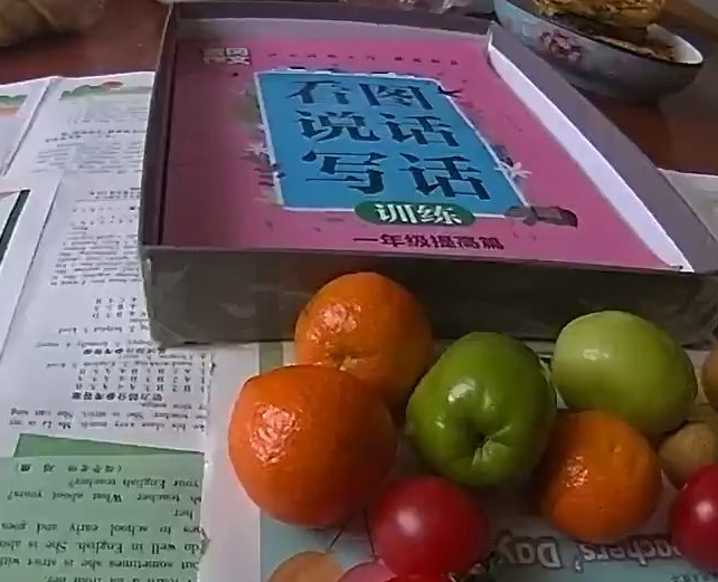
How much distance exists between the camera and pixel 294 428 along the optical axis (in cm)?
16.1

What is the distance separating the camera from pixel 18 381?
8.10 inches

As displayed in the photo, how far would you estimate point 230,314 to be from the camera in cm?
22.3

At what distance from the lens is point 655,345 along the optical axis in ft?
0.679

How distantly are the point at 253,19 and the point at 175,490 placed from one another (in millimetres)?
362

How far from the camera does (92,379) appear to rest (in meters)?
0.209

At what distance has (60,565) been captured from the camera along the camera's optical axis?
0.518 ft

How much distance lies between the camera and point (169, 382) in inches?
8.40

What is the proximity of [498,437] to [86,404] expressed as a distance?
0.124m

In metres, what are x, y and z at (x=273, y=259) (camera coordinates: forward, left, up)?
(0.209, 0.026, 0.010)

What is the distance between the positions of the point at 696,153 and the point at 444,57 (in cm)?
19.3

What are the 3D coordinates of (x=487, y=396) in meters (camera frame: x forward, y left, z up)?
(0.170, -0.032, -0.025)

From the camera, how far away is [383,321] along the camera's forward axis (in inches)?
7.68

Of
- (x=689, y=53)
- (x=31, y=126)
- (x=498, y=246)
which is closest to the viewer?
(x=498, y=246)

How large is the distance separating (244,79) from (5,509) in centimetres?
29.9

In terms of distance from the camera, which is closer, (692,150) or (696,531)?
(696,531)

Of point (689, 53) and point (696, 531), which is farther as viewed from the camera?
point (689, 53)

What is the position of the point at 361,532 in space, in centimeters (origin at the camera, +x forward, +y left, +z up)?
(17.9, -0.1, -6.5)

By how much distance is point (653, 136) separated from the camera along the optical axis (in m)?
0.467

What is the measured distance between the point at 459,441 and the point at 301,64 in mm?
325

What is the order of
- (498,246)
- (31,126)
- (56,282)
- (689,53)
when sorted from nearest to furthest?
1. (56,282)
2. (498,246)
3. (31,126)
4. (689,53)

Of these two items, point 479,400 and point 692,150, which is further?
point 692,150

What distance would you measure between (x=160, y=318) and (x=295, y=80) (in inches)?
9.12
